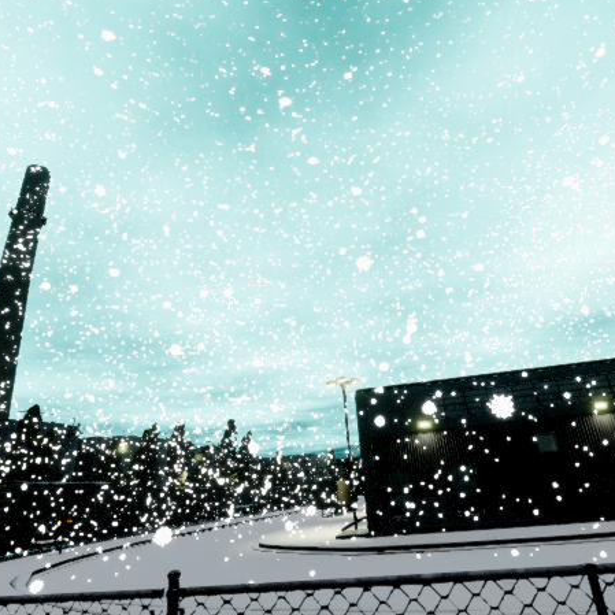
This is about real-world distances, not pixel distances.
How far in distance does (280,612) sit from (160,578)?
435 inches

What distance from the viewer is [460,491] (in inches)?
917

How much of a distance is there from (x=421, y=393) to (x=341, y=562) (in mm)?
10631

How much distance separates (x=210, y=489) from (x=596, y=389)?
5342cm

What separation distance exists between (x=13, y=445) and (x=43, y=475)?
468 cm

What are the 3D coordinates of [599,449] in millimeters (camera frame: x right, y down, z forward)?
(15363, 7520, 22085)

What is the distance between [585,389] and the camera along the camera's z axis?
23385mm

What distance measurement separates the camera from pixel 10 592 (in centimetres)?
1696

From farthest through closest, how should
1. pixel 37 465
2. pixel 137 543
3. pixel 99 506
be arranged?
pixel 37 465 > pixel 99 506 > pixel 137 543

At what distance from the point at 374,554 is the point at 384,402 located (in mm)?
8664

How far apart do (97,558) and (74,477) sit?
48829 mm

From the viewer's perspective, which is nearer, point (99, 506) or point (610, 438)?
point (610, 438)

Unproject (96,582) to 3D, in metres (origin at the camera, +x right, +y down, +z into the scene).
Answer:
(-8.68, 11.52, 19.14)

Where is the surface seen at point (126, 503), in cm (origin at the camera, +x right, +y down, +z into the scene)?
(-1790, 1978, 4577)

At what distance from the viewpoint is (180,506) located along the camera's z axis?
180 ft

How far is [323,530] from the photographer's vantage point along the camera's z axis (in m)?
30.5

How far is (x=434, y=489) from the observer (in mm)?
23536

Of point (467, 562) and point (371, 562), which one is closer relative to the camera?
point (467, 562)

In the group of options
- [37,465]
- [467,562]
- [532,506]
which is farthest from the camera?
[37,465]

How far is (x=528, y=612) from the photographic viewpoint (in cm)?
799

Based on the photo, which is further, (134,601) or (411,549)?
(411,549)

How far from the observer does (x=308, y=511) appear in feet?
27.7

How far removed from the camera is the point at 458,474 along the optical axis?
23618 mm
